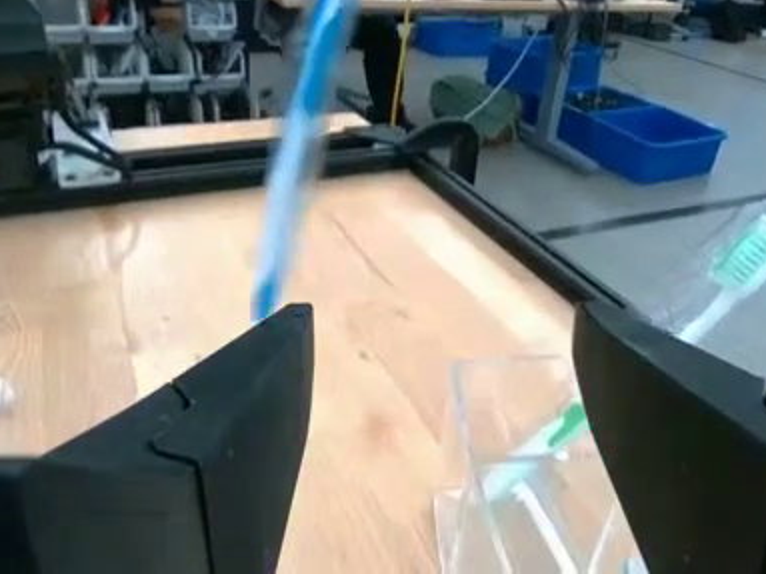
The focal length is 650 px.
Operator: how much left or right till im lined up with the toothbrush near x=759, y=253
(Unit: inches) No need to be exact.
Robot: 5 inches to the right
Operator: Give the depth of the toothbrush near x=759, y=253 relative to the camera. (Unit: inches) No need to be exact.
Robot: 8 inches
